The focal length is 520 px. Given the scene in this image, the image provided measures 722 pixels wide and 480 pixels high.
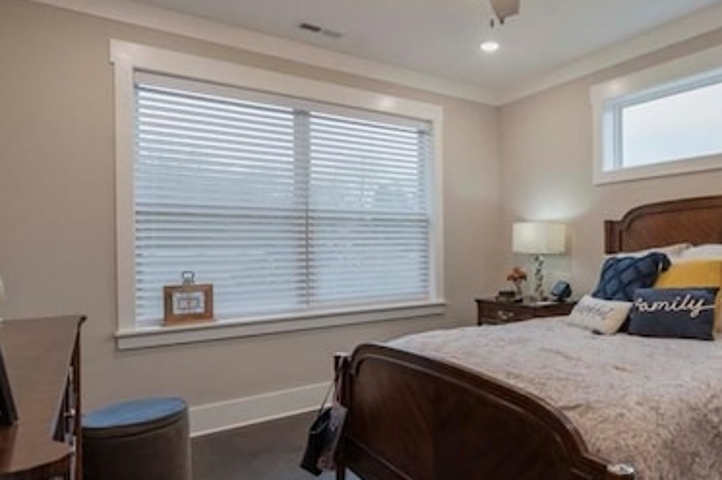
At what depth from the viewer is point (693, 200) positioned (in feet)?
9.79

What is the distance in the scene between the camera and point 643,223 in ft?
10.8

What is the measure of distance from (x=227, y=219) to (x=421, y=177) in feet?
5.34

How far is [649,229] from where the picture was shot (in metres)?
3.25

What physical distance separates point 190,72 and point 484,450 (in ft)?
9.79

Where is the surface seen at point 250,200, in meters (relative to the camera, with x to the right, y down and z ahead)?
(-0.72, -0.27, 3.86)

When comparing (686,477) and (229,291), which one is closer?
(686,477)

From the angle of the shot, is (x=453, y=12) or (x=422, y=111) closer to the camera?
(x=453, y=12)

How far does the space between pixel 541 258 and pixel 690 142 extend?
5.07 feet

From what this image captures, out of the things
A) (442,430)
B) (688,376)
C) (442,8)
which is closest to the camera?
(688,376)

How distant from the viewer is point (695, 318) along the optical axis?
2.18 meters

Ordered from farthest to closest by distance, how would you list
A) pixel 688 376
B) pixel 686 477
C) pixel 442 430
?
pixel 442 430 → pixel 688 376 → pixel 686 477

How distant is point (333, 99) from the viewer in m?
4.04

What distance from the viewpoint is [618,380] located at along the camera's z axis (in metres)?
1.60

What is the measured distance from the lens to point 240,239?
3.84 metres

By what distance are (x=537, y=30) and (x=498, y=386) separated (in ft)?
8.93

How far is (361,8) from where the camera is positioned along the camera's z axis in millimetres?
3288

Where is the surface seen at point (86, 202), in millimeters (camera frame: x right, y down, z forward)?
(-1523, -212, 3386)

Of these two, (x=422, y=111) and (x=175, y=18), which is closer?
(x=175, y=18)

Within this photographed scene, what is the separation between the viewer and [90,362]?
3368mm

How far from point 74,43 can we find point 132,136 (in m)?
0.56

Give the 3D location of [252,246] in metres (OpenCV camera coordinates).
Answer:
(-0.71, 0.05, 3.88)

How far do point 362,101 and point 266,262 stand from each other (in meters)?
1.43
